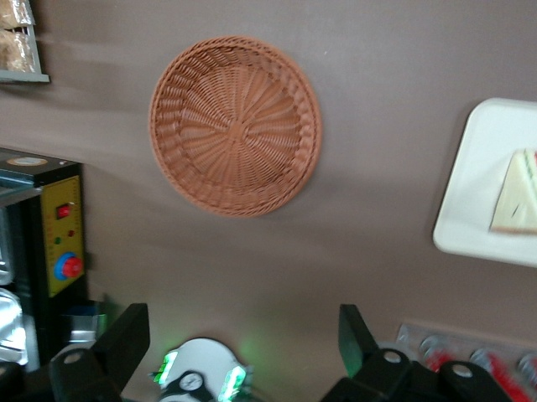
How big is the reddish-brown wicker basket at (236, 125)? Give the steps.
Physical size: about 29.2 cm
Opposite edges: (235, 36), (235, 216)
Apparent size = 216 - 36 = 180 px
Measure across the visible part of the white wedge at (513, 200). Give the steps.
Physical size: about 14.2 cm
Opposite edges: (513, 152), (513, 233)
Apparent size = 233 - 152 = 81 px
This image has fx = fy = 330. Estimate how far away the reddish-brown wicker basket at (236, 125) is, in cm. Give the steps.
Depth = focal length * physical size / apparent size = 330 * 29.2 / 180 = 53.5 cm
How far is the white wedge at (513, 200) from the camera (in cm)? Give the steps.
Depth = focal length * physical size / apparent size = 330 * 14.2 / 81 = 57.9 cm
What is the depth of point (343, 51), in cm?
52.4
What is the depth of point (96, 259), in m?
0.73
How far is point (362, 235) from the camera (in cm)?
61.7
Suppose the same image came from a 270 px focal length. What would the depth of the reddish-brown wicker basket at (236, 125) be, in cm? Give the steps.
Depth = focal length * physical size / apparent size = 270 * 29.2 / 180 = 43.8 cm
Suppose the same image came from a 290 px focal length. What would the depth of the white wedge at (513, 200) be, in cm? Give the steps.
Depth = focal length * physical size / apparent size = 290 * 14.2 / 81 = 50.8 cm
